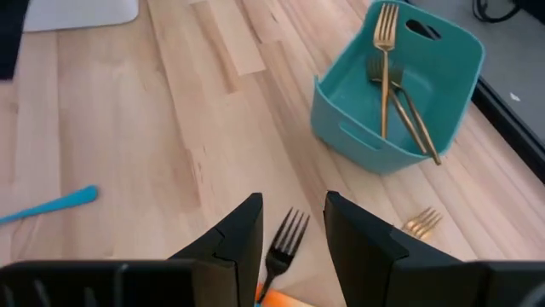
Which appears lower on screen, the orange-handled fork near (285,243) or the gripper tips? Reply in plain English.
In the picture, the orange-handled fork near (285,243) appears lower than the gripper tips.

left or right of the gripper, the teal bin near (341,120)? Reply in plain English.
To center on the teal bin near (341,120), the arm must translate right.

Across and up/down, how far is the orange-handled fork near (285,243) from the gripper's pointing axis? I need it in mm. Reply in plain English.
To center the orange-handled fork near (285,243) on the tool axis, the gripper moves 5 millimeters to the right and 128 millimeters down.

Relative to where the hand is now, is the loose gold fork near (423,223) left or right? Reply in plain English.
Compared with the jaws, the loose gold fork near (423,223) is off to the right.

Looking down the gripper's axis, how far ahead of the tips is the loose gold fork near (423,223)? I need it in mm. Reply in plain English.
The forward offset of the loose gold fork near (423,223) from the gripper's fingertips along the tool axis is 158 millimeters.

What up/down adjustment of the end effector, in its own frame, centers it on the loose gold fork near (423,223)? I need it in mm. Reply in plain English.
The gripper's vertical error to the loose gold fork near (423,223), expressed in its own frame, is 118 millimeters down.

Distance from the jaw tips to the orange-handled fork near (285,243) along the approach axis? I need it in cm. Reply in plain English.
The axial distance from the jaws to the orange-handled fork near (285,243) is 13.7 centimeters.

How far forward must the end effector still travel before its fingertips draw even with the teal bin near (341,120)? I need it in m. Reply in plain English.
For the fingertips to be even with the teal bin near (341,120), the arm must advance 0.171 meters.

